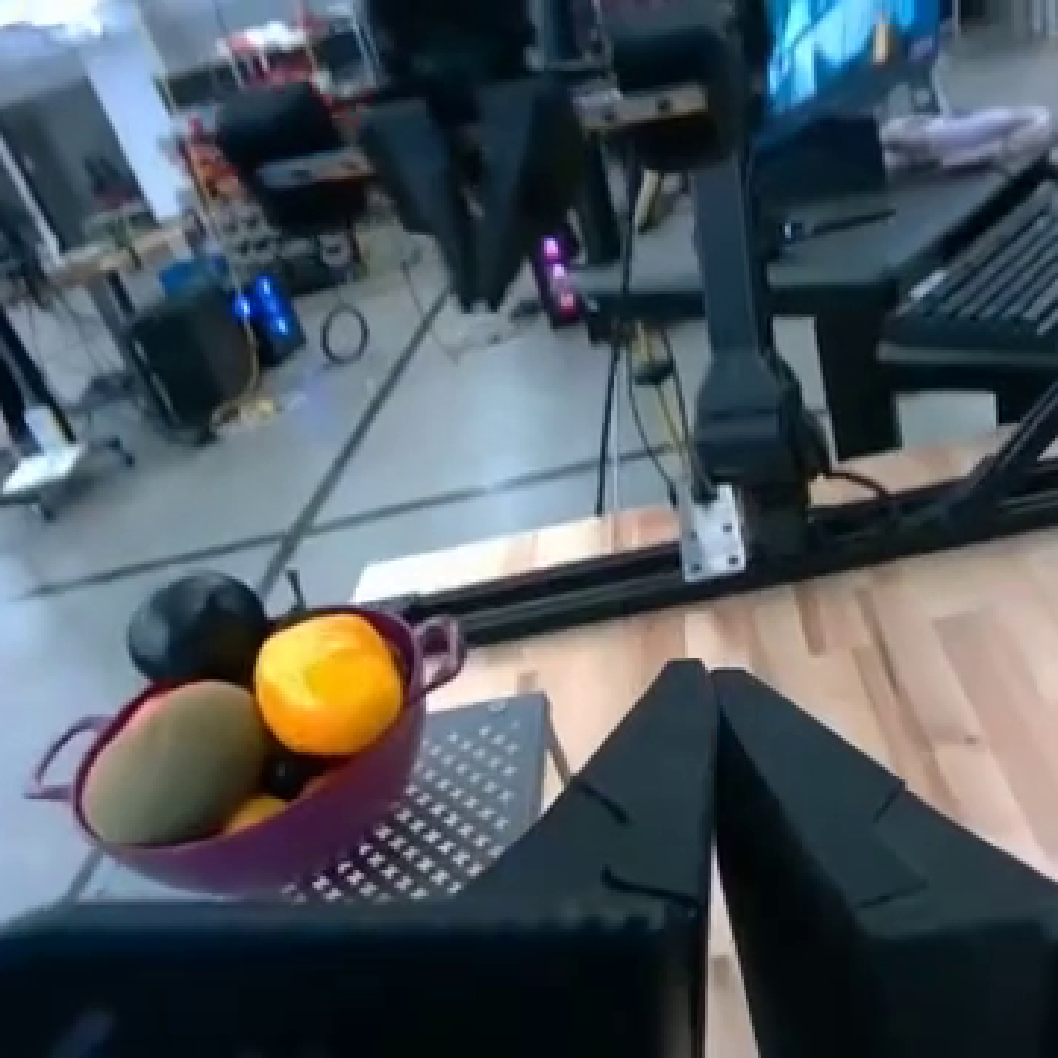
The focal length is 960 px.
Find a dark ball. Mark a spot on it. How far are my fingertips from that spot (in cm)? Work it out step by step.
Where the fingertips would meet: at (711, 704), depth ≈ 11.0 cm
Dark ball: at (201, 624), depth ≈ 40.6 cm
Ahead = object depth - fingertip depth = 40.6 - 11.0 = 29.6 cm
Right of the fingertips ≈ -19.1 cm
Down from the fingertips ≈ 1.8 cm
Total distance = √(ahead² + right² + down²) = √(29.6² + (-19.1)² + 1.8²) = 35.3 cm
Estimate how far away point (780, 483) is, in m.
0.728
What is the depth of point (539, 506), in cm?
289.0
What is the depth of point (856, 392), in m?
1.000
